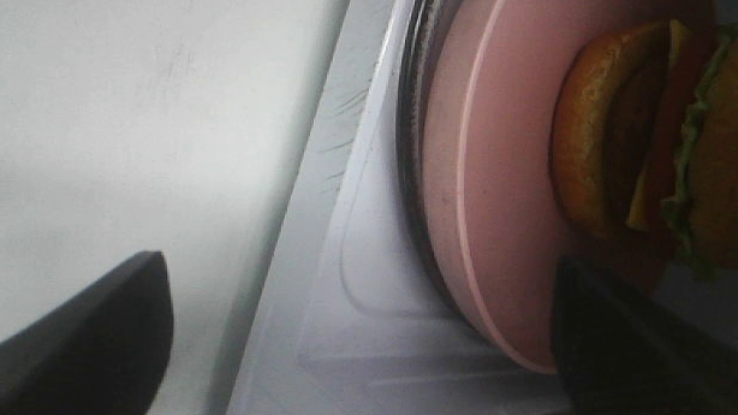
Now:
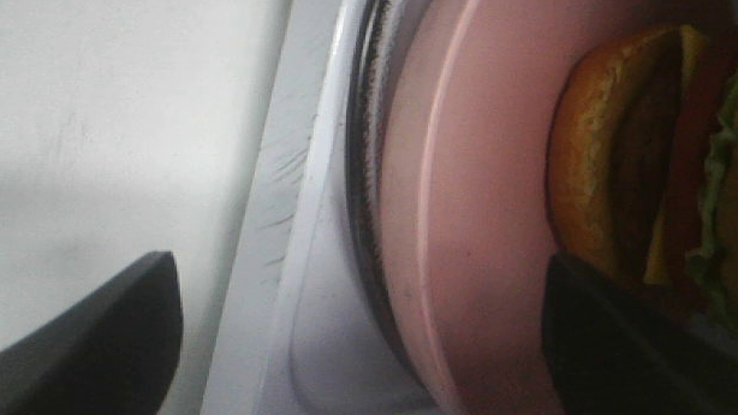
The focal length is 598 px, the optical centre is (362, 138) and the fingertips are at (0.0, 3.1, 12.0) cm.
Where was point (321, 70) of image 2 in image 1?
[382, 27]
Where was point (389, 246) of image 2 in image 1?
[428, 168]
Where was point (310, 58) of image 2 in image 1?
[373, 17]
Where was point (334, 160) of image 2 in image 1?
[388, 100]
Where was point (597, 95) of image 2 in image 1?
[599, 71]
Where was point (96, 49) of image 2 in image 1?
out of view
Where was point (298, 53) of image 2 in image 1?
[362, 13]
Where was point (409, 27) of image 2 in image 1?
out of view
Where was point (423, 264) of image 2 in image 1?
[461, 176]
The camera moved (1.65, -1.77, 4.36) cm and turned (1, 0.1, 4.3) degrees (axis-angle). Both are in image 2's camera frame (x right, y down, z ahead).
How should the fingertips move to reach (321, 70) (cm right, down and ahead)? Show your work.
In image 1: (382, 27)
Lens distortion: small
Corrected for the turn = (382, 27) rotated by (-1, -0.1, -4.3) degrees = (373, 37)
Parallax in x = 373 - 321 = 52 px
Pixels from centre = 373 - 362 = 11 px
Depth = (focal length * move right - pixels from centre * move ahead) / parallax = (598 * 1.65 - 11 * 4.36) / 52 = (986.7 - 47.96) / 52 = 938.74 / 52 = 18.1 cm
Right of the camera = (x - centre x) * depth / focal length = (321 - 362) * 18.1 / 598 = -1.2 cm
Down from the camera = (y - centre y) * depth / focal length = (70 - 138) * 18.1 / 598 = -2.1 cm
Offset = (right, down, depth) - fingertips = (-1.2, -2.1, 18.1) - (0.0, 3.1, 12.0) = (-1.2, -5.2, 6.1) cm
Between the fingers? no
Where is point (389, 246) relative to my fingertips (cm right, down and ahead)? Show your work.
In image 1: (428, 168)
Lens distortion: small
Corrected for the turn = (428, 168) rotated by (-1, -0.1, -4.3) degrees = (429, 173)
Parallax in y = 173 - 246 = -73 px
Pixels from centre = 173 - 138 = 35 px
Depth = (focal length * move down - pixels from centre * move ahead) / parallax = (598 * (-1.77) - 35 * 4.36) / (-73) = (-1058.46 - 152.6) / (-73) = -1211.06 / (-73) = 16.6 cm
Right of the camera = (x - centre x) * depth / focal length = (389 - 362) * 16.6 / 598 = 0.7 cm
Down from the camera = (y - centre y) * depth / focal length = (246 - 138) * 16.6 / 598 = 3.0 cm
Offset = (right, down, depth) - fingertips = (0.7, 3.0, 16.6) - (0.0, 3.1, 12.0) = (0.7, -0.1, 4.6) cm
Between the fingers? no
